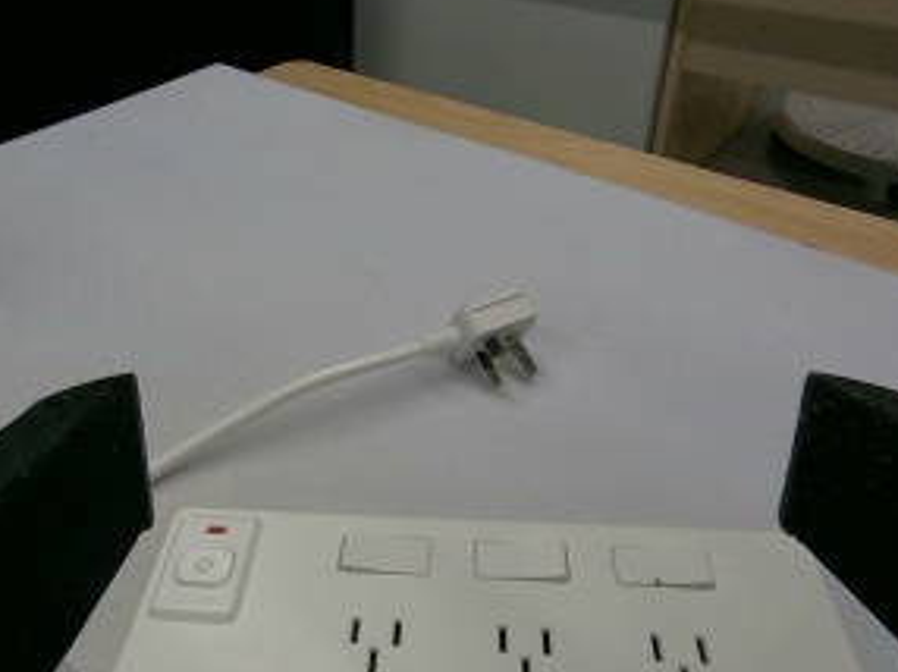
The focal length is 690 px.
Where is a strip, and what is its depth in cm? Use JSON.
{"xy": [491, 626], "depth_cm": 20.2}
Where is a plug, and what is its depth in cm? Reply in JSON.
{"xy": [500, 334], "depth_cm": 30.8}
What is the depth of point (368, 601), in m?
0.21
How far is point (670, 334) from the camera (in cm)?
33.3
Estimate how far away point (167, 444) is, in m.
0.30
